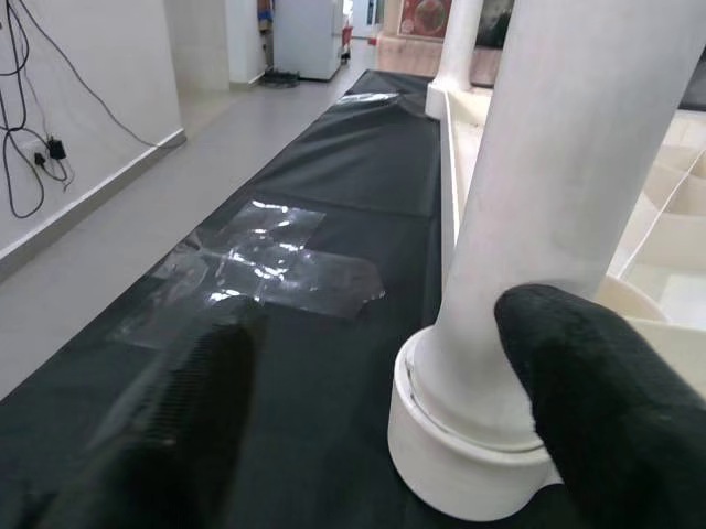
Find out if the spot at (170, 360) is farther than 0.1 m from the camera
no

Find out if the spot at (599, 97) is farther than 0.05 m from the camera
yes

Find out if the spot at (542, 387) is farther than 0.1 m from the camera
no

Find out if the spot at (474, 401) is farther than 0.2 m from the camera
no

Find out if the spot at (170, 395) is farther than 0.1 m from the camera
no

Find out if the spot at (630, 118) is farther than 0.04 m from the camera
yes

